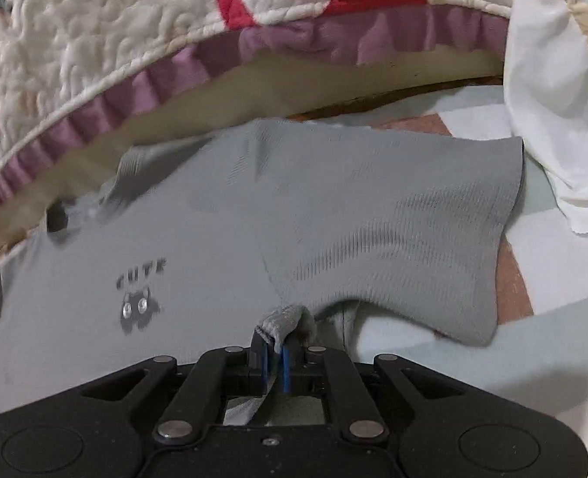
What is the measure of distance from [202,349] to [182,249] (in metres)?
0.095

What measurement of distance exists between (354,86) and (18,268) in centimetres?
53.4

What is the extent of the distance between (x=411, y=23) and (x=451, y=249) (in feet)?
0.623

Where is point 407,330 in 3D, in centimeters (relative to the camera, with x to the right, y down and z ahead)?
(6.7, 5.2, 17.8)

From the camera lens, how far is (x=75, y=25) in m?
0.200

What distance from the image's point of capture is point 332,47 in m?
0.216

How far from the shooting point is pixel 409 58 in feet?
0.859

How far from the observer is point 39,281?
13.01 inches

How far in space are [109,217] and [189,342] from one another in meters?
0.212

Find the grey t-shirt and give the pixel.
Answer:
(171, 239)

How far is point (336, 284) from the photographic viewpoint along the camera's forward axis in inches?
7.23

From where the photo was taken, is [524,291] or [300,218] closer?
[524,291]

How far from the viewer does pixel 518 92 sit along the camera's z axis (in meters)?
0.202

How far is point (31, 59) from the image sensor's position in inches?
8.31

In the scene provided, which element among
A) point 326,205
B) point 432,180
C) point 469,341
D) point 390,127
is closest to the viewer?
point 469,341

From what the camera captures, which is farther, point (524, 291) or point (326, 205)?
point (326, 205)

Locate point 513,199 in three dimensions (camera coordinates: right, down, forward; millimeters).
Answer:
(145, -29, 179)

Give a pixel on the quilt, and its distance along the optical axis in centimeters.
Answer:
(58, 47), 21.2 centimeters

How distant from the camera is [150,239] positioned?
289 millimetres
